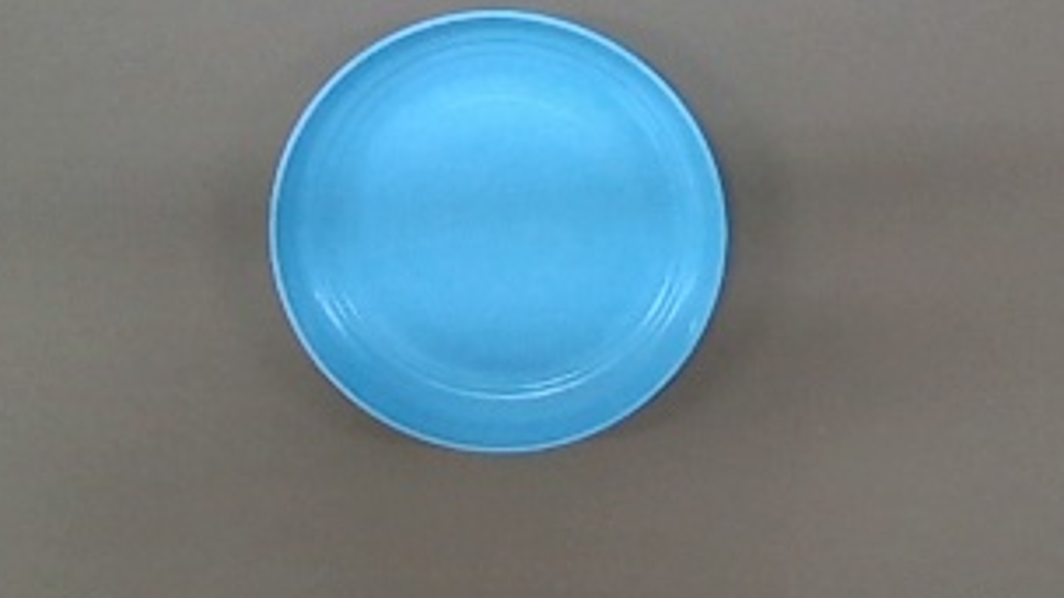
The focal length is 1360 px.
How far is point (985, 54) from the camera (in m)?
0.608
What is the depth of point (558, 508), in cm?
63.8
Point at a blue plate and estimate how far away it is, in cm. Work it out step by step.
Position in the image: (495, 194)
Opposite edges: (271, 230), (726, 230)
Span in the image = 726 - 271 = 455 px
Physical span ~ 19.9 cm
Distance = focal length * physical span / span in the image = 1360 * 19.9 / 455 = 59.5 cm
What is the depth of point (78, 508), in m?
0.632
